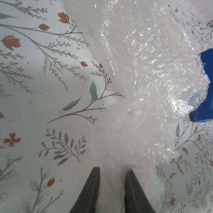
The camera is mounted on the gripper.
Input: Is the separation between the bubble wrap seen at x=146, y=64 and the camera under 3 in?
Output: No.
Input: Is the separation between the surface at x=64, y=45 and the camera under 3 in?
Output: No.
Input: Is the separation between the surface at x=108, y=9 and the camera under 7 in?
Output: Yes.
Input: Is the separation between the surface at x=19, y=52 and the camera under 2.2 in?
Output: No.
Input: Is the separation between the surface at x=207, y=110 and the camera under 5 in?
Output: No.
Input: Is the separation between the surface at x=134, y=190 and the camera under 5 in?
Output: Yes.
